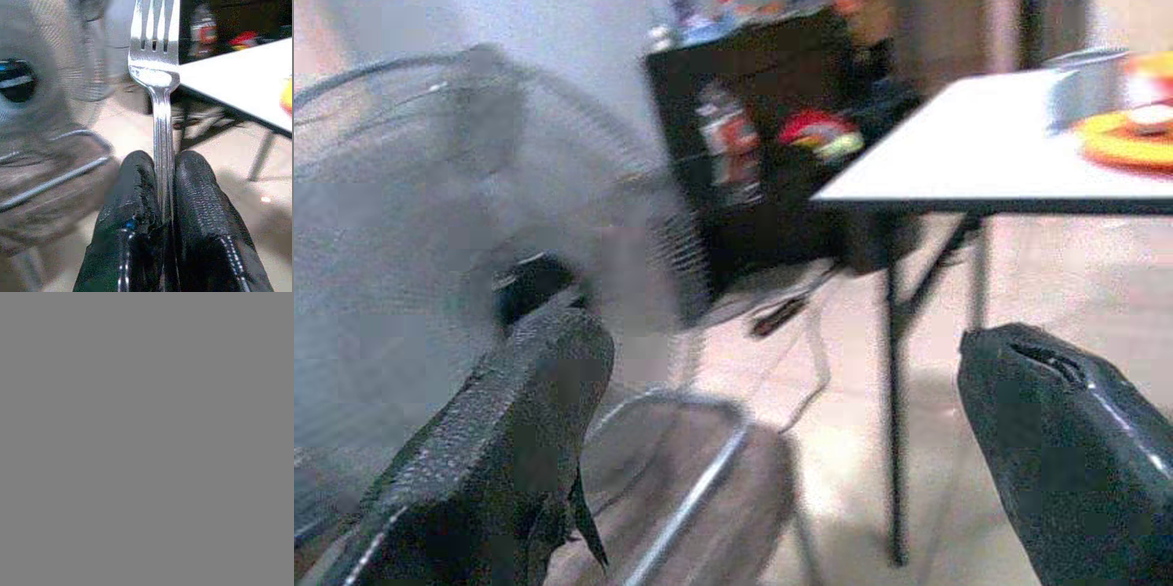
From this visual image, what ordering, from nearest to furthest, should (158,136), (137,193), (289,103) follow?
(137,193), (158,136), (289,103)

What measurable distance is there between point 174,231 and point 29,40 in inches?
24.42

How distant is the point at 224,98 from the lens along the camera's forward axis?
509mm

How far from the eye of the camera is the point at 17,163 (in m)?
0.727

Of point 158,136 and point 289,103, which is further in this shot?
point 289,103

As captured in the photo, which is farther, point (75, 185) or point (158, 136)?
point (75, 185)

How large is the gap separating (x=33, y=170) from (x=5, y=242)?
0.214m

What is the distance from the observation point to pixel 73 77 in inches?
25.64

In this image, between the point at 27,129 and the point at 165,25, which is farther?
the point at 27,129

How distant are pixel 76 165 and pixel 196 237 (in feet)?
2.547

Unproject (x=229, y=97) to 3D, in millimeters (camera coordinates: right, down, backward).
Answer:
(173, -100, -511)

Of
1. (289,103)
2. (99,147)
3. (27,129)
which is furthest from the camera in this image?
(99,147)

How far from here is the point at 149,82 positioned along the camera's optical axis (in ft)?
0.387

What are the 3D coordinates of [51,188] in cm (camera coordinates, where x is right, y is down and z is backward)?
(-28.3, 12.8, -73.4)

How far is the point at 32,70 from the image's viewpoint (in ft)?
1.901

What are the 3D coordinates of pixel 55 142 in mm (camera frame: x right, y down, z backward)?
(-278, -10, -749)

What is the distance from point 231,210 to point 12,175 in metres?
0.817

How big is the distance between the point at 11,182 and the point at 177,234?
2.591 feet

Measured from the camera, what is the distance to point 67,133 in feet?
2.484

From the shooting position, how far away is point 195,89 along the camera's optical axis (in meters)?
0.551

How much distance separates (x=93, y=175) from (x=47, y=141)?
17.4cm

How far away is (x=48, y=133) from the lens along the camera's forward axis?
2.316 feet

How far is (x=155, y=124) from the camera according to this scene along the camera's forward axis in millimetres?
103
